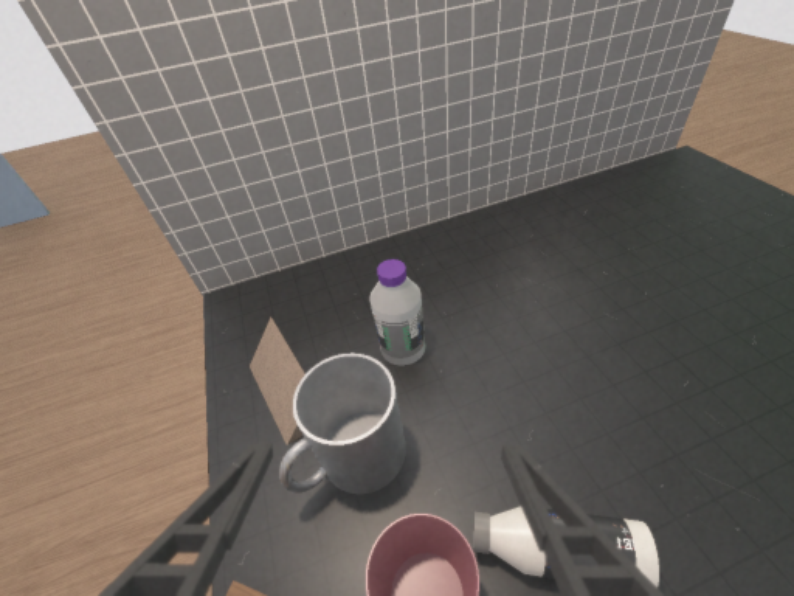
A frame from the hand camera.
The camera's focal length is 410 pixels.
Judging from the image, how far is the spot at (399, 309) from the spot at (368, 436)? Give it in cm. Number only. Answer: 15.0
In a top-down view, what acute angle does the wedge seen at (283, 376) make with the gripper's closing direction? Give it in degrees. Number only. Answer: 57
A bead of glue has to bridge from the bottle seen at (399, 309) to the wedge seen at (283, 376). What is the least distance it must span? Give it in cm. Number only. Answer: 9.7
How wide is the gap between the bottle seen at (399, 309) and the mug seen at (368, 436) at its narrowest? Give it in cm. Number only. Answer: 6.7
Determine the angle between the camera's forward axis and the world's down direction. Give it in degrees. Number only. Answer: 45
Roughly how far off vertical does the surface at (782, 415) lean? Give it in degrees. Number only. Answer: 90
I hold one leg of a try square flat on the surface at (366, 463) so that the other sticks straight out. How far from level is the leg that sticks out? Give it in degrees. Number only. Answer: 0
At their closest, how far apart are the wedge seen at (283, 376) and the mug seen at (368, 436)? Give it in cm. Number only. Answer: 1.2
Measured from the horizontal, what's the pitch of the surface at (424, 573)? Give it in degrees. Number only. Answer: 0
